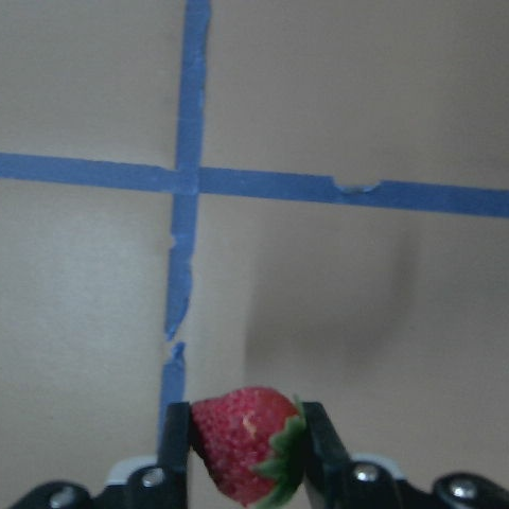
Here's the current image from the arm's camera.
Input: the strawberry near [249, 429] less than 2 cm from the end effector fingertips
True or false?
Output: False
